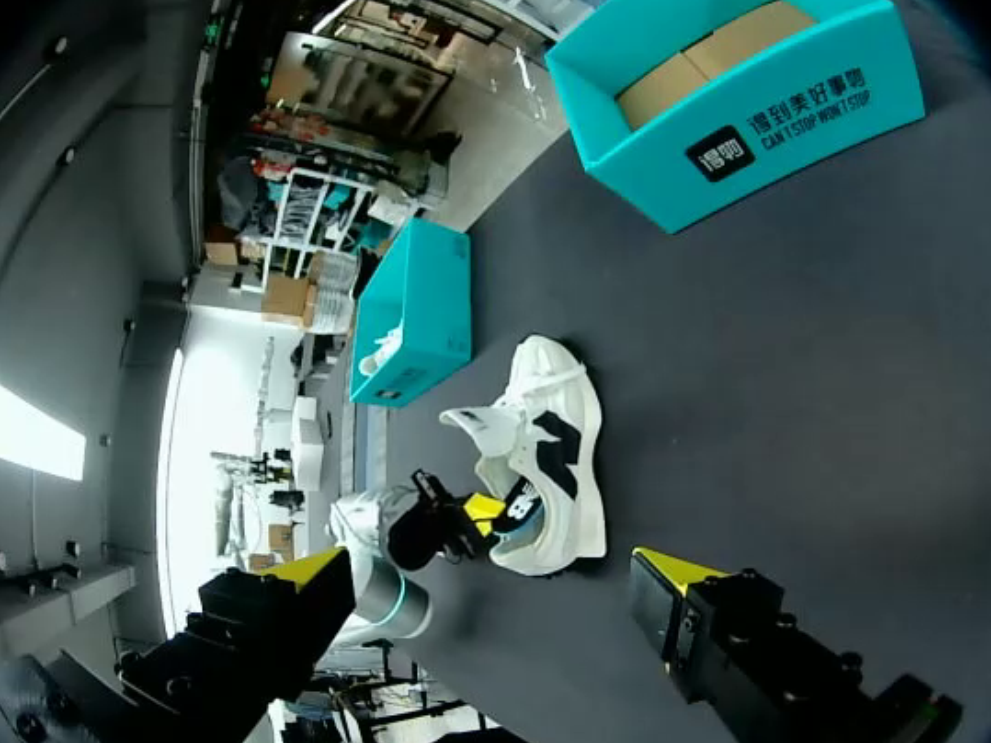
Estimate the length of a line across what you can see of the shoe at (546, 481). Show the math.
Actual size ~ 21.3 cm
Endpoints: (509, 383), (575, 559)
Size in pixels = sqrt((575 - 509)**2 + (559 - 383)**2) = 188 px
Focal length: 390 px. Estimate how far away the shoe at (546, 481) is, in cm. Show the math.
Depth = focal length * actual size / size in pixels = 390 * 21.3 / 188 = 44.2 cm
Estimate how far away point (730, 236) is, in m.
0.303
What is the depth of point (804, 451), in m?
0.239
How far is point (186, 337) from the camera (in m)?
3.770
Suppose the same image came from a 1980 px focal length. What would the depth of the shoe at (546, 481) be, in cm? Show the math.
Depth = focal length * actual size / size in pixels = 1980 * 21.3 / 188 = 224.3 cm
